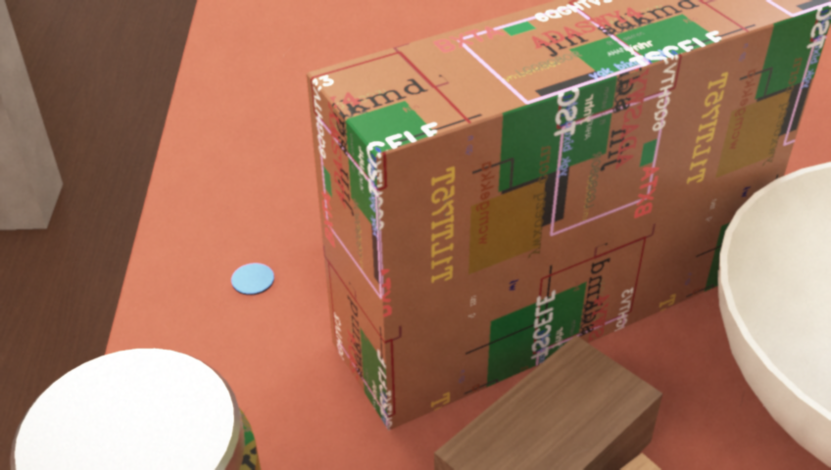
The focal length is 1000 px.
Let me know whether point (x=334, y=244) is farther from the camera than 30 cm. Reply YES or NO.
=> YES
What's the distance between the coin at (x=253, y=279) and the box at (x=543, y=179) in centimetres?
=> 19.4 cm
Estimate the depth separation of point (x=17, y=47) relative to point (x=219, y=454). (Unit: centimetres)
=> 152.0 cm
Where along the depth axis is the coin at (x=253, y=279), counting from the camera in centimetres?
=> 53.2 cm
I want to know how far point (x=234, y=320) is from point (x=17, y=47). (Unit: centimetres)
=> 151.1 cm
